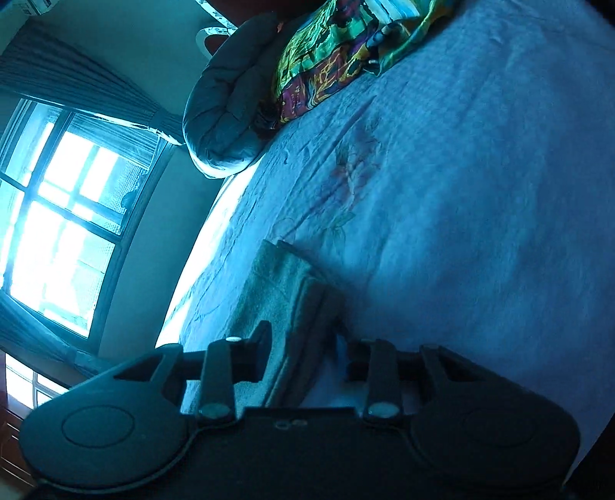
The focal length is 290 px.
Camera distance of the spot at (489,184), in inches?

4.2 inches

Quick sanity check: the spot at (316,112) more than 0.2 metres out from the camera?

yep

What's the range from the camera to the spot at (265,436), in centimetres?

5.0 centimetres

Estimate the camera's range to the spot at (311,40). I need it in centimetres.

37.8 centimetres

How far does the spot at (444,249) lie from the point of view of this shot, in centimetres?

11.9 centimetres

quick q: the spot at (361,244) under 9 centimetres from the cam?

nope

